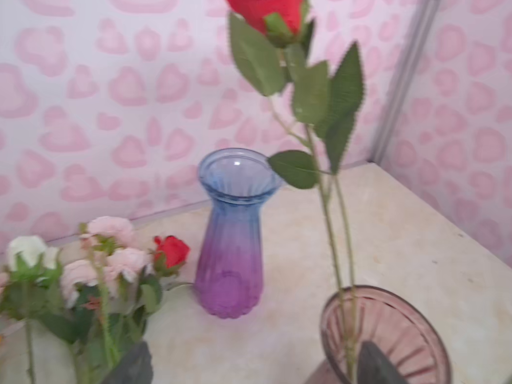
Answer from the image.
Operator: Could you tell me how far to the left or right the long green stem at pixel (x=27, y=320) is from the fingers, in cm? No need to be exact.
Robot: Looks like 28 centimetres to the left.
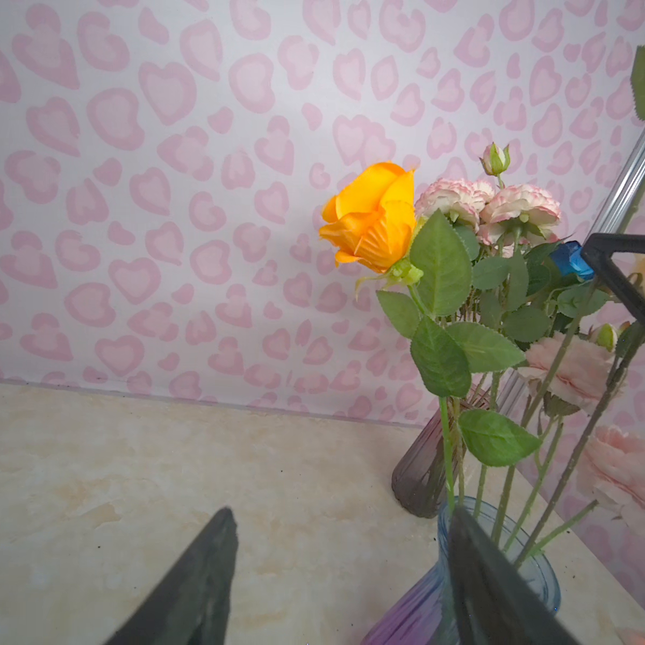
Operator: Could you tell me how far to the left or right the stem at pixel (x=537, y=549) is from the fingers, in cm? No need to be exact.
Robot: Looks like 17 centimetres to the right.
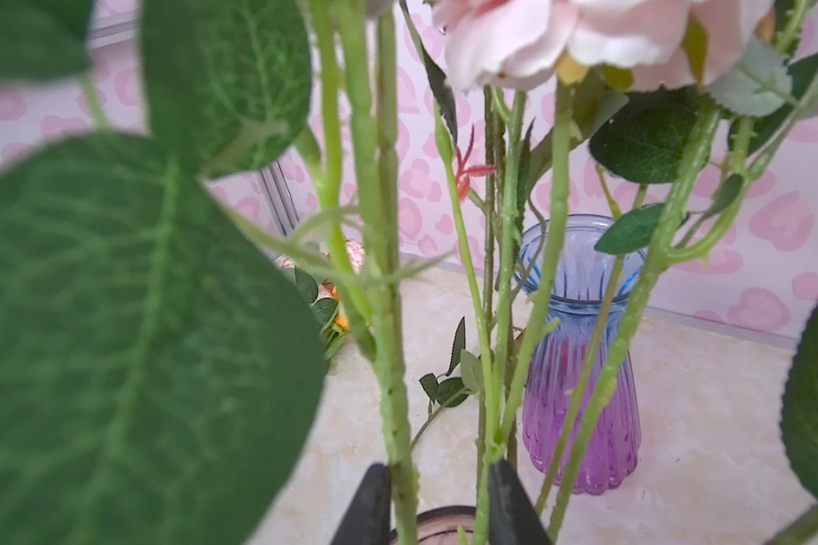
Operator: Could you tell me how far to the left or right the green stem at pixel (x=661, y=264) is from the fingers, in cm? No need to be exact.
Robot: Looks like 8 centimetres to the right.
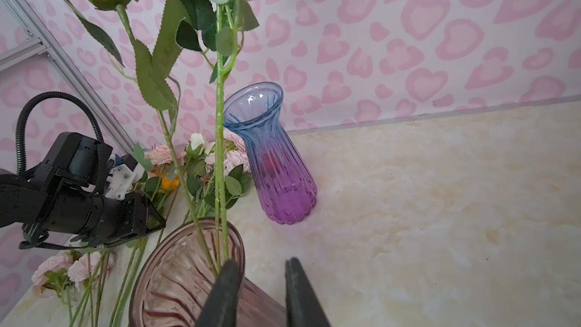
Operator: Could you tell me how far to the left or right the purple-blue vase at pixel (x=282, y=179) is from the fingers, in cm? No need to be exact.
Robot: Looks like 4 centimetres to the right.
